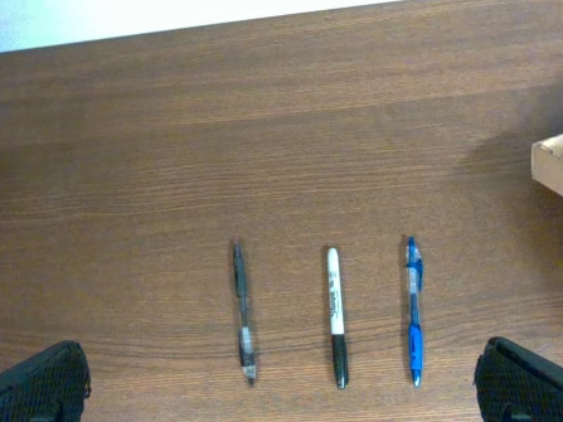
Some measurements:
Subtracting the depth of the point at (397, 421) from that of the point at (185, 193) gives ninety-two millimetres.
